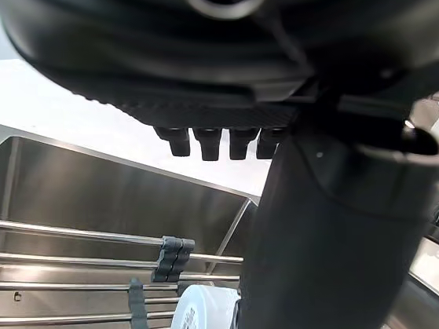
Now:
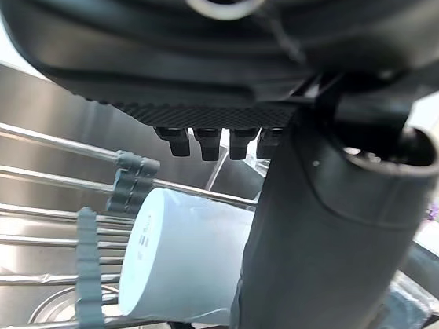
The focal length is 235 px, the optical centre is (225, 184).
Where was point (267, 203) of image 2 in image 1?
on the gripper
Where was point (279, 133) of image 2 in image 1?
on the gripper
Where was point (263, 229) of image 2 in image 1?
on the gripper
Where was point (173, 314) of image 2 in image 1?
out of view
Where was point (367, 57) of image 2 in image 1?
on the gripper
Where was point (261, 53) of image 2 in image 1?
on the gripper
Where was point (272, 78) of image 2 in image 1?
on the gripper
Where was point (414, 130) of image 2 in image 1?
on the gripper
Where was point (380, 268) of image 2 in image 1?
on the gripper
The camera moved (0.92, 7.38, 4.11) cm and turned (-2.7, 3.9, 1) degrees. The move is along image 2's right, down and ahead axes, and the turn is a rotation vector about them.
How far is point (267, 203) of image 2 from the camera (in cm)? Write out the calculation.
Match in image 1: it moves with the camera, so can't triangulate
Estimated depth: about 6.2 cm
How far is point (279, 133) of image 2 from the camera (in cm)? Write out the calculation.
Match in image 1: it moves with the camera, so can't triangulate
Estimated depth: about 10.1 cm
